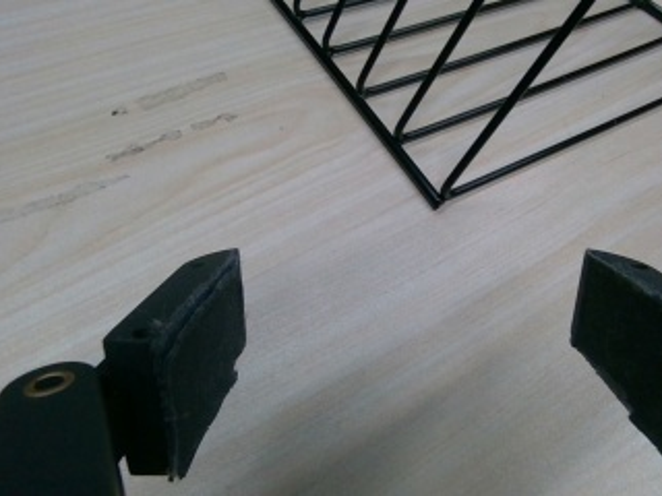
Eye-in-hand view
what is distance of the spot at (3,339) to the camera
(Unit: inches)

5.8 inches or so.

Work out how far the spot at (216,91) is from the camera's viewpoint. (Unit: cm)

The camera is 20.3 centimetres from the spot at (216,91).

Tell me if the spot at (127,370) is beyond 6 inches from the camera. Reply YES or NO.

NO

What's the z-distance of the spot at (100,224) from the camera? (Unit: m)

Roughly 0.167 metres.

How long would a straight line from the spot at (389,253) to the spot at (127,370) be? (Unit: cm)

They're about 10.7 centimetres apart.

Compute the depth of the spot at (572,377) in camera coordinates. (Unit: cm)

About 13.5 centimetres from the camera.

